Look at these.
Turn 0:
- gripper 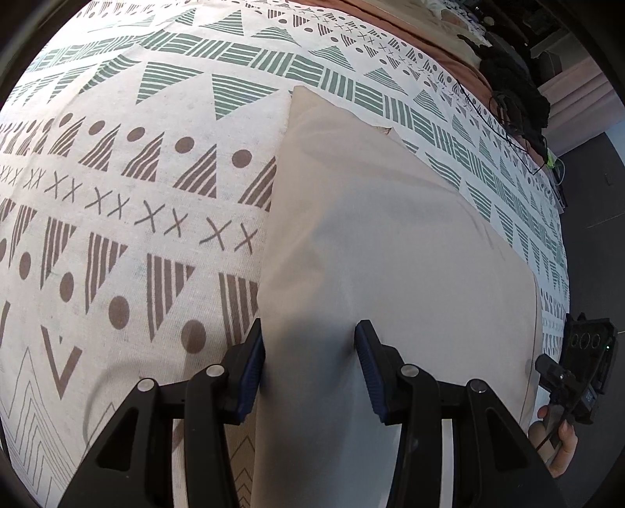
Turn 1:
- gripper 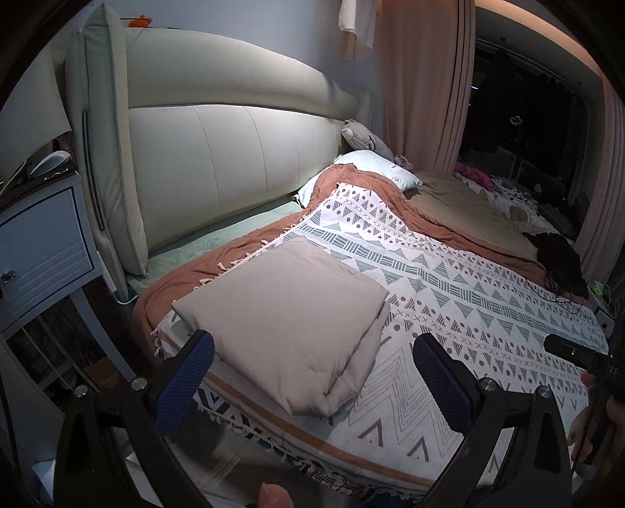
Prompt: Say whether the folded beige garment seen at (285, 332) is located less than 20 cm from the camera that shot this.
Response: No.

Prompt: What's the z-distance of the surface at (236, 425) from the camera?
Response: 30.9 cm.

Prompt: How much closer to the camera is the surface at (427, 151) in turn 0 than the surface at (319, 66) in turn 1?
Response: 82.1 cm.

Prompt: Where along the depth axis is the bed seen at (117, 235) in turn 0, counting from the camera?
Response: 10.9 cm.

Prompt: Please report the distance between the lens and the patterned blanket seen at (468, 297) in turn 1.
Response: 62.2 cm.

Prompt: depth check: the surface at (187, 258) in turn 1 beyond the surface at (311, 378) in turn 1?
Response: Yes.

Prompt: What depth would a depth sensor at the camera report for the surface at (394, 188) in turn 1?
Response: 102.3 cm.

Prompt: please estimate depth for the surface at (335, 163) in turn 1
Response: 116.4 cm.

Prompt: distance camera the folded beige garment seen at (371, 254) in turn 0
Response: 15.3 cm.

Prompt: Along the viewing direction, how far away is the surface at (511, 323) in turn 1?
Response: 52.7 cm.

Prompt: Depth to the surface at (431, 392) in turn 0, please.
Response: 6.4 cm.

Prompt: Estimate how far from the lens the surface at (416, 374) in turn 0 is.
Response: 7.4 cm.

